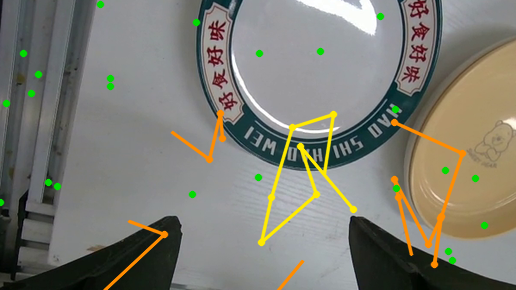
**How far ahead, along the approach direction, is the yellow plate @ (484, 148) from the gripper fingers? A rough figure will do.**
156mm

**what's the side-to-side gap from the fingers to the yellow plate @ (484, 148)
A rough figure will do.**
214mm to the right

